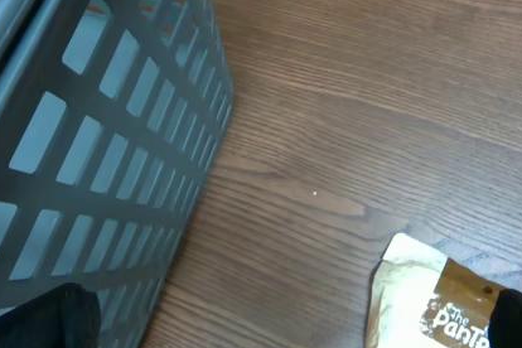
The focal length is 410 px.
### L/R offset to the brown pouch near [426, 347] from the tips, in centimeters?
9.8 right

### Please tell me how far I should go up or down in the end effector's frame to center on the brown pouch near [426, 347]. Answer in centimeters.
17.0 down

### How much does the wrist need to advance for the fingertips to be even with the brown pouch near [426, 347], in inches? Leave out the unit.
5.1

